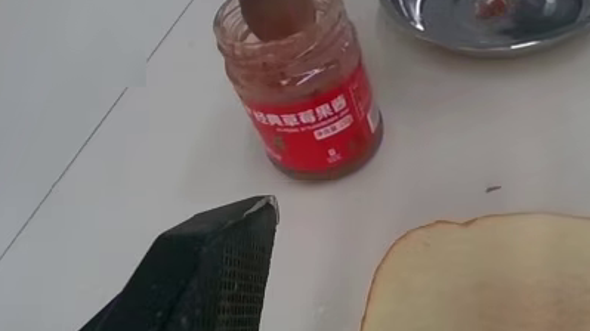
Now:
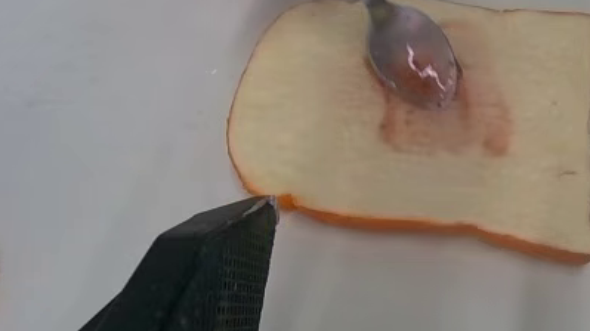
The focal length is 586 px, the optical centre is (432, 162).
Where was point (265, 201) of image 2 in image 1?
on the gripper
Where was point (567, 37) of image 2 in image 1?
out of view
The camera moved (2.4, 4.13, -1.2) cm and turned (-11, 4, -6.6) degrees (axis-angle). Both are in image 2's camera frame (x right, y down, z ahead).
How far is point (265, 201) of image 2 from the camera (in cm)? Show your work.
Match in image 1: it moves with the camera, so can't triangulate
Depth by eye ≈ 9.8 cm
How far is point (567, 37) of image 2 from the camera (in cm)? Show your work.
Match in image 1: out of view, so can't triangulate
Depth by eye ≈ 24.9 cm
